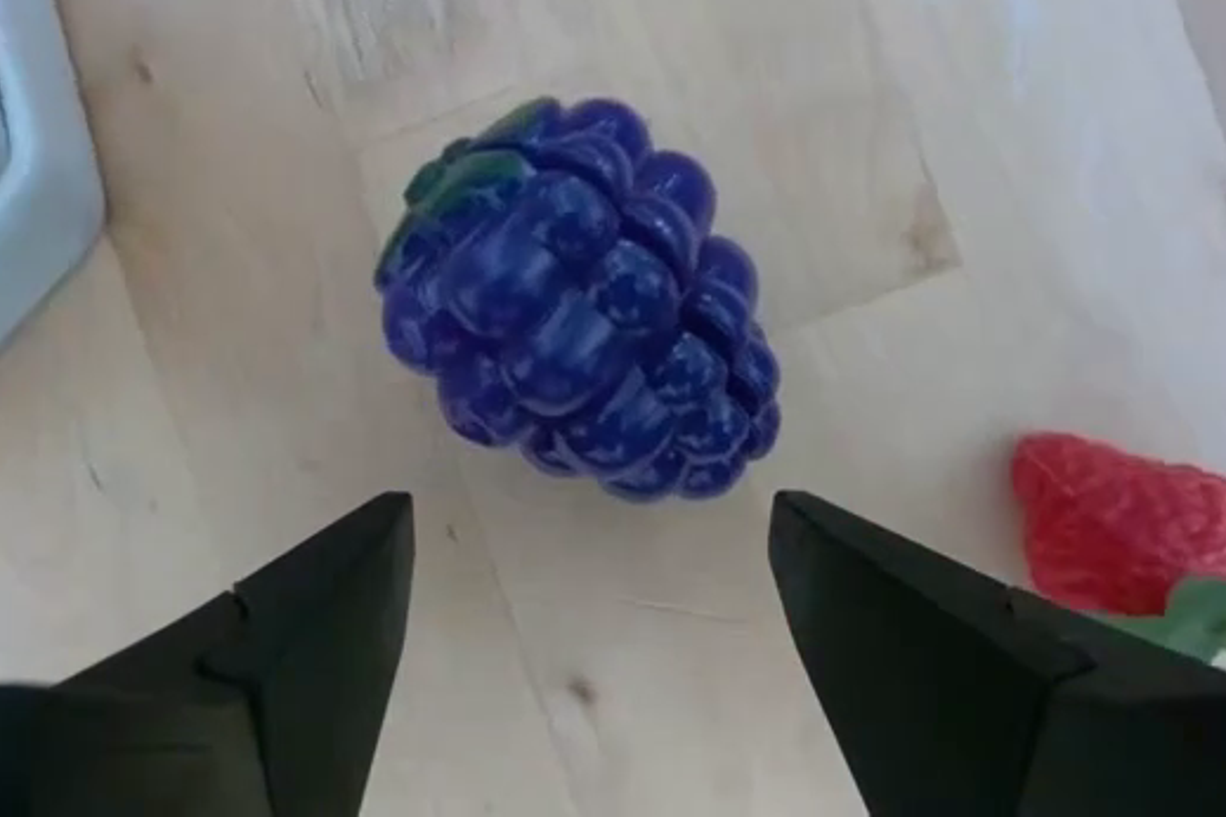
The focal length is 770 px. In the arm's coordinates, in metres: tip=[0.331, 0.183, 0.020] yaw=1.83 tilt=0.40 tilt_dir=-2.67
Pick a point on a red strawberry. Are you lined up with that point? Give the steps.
Red strawberry: at (1139, 523)
Spot straight below the gripper: (599, 512)
Error right in the image ~ 0.075 m
Error up in the image ~ 0.002 m
Image right, in the arm's axes = (cos(yaw), sin(yaw)) = (cos(1.83), sin(1.83)) = (-0.256, 0.967)
Image up, in the arm's axes = (-sin(yaw), cos(yaw)) = (-0.967, -0.256)
Move = error right * image right + error up * image up = 0.075 * (-0.256, 0.967) + 0.002 * (-0.967, -0.256) = (-0.021, 0.072) m
Goal = tip + move = (0.331, 0.183) + (-0.021, 0.072) = (0.310, 0.255) m
Length of the move = sqrt((-0.021)**2 + 0.072**2) = 0.075 m
Lined up (within 0.02 m)? 0.075 >= 0.02, so no
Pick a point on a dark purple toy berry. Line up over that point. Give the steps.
Dark purple toy berry: at (572, 296)
Spot straight below the gripper: (599, 512)
Error right in the image ~ -0.003 m
Error up in the image ~ 0.032 m
Image right, in the arm's axes = (cos(yaw), sin(yaw)) = (cos(1.83), sin(1.83)) = (-0.256, 0.967)
Image up, in the arm's axes = (-sin(yaw), cos(yaw)) = (-0.967, -0.256)
Move = error right * image right + error up * image up = -0.003 * (-0.256, 0.967) + 0.032 * (-0.967, -0.256) = (-0.030, -0.011) m
Goal = tip + move = (0.331, 0.183) + (-0.030, -0.011) = (0.301, 0.172) m
Length of the move = sqrt((-0.030)**2 + (-0.011)**2) = 0.032 m
Lined up already (within 0.02 m)? 0.032 >= 0.02, so no
